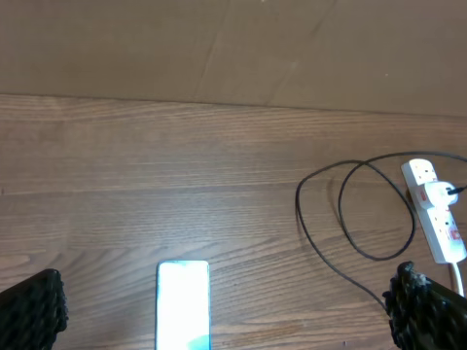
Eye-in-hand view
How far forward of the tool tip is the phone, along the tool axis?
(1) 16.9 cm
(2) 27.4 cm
2
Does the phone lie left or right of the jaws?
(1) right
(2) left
2
